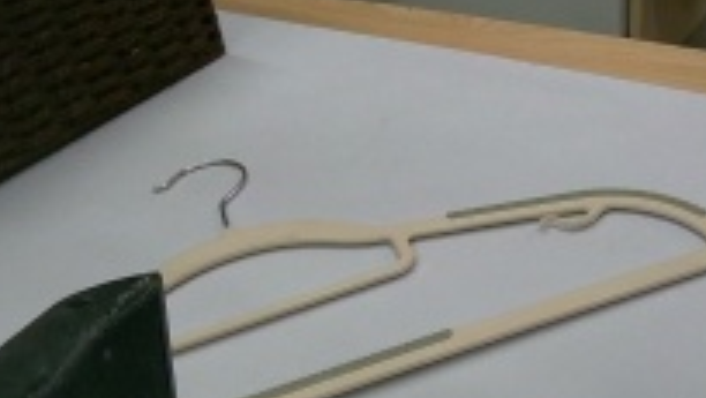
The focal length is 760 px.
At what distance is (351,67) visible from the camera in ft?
1.73

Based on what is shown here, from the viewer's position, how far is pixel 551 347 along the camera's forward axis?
0.28 meters

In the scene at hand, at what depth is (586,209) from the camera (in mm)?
342

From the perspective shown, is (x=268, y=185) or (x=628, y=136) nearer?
(x=628, y=136)

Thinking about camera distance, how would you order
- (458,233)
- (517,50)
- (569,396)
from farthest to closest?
(517,50), (458,233), (569,396)

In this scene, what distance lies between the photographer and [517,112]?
1.422 ft

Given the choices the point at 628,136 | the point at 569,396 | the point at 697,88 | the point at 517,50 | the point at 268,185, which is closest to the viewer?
the point at 569,396

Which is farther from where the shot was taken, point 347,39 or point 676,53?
point 347,39

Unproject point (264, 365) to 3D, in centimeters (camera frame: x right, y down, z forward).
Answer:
(-3.5, 6.7, 30.6)

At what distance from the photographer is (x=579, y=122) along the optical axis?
411 millimetres

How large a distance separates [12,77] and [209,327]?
23.2 cm

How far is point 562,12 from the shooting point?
156.9cm

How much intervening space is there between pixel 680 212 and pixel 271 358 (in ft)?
0.63

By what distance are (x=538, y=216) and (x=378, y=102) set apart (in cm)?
16.2

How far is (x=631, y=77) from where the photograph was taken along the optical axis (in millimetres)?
482

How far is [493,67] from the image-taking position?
1.597 feet

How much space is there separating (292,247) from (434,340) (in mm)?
101

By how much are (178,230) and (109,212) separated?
0.171 ft

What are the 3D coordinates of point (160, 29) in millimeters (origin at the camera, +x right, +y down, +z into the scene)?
(-127, -113, 535)

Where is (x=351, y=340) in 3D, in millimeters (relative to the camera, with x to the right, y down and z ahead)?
(0, 58, 307)

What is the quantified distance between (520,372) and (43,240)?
0.27 meters

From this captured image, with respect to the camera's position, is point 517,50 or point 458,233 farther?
point 517,50

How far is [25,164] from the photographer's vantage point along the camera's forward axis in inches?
19.15
